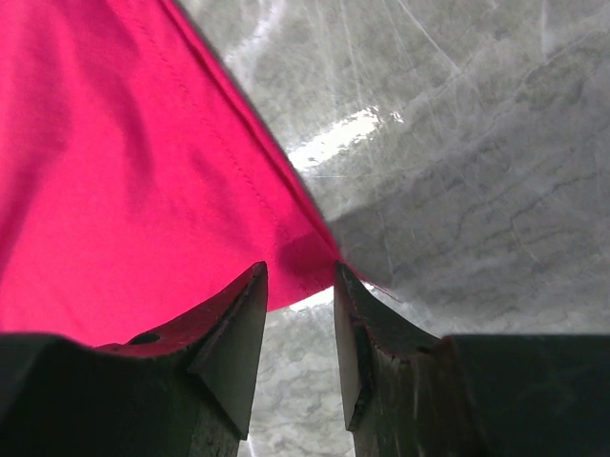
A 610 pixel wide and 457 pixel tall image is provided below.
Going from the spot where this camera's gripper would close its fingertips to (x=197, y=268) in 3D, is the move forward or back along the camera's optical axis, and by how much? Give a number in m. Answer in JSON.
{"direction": "forward", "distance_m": 0.034}

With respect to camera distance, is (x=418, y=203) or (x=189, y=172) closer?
(x=418, y=203)

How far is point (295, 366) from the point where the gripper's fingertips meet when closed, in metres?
0.060

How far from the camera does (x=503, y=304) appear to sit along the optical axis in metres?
0.131

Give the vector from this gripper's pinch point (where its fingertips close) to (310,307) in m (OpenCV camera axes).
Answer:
(0.004, 0.017, 0.017)

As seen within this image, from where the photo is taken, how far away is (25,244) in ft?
0.774

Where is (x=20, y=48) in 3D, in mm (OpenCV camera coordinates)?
(-136, -83, 173)

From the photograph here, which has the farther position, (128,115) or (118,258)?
(118,258)

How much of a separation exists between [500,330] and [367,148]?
0.082 metres

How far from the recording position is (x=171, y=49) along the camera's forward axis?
0.145 metres

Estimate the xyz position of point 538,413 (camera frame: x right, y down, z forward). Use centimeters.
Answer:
(1.8, 1.5, 3.0)

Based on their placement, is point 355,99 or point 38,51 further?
point 38,51

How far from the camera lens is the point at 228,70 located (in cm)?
14.2

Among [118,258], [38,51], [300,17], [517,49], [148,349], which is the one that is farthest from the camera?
[118,258]

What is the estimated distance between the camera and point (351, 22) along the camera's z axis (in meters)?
0.119

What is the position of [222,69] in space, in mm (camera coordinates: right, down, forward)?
(-34, -60, 142)

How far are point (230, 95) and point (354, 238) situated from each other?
73mm

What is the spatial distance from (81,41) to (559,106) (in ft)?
0.604

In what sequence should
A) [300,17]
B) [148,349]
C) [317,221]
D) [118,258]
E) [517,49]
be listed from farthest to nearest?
1. [118,258]
2. [317,221]
3. [300,17]
4. [517,49]
5. [148,349]

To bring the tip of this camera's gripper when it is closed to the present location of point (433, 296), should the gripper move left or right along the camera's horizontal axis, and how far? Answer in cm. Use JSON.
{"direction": "right", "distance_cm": 5.1}

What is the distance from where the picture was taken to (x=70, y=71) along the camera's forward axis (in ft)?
0.553

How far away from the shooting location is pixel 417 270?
0.140m

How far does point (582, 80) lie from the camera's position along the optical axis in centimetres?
10.1

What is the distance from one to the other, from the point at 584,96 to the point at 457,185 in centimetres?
4.1

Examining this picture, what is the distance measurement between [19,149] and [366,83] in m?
0.190

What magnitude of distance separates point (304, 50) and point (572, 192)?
3.79 inches

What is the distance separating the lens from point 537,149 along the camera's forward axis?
11.1cm
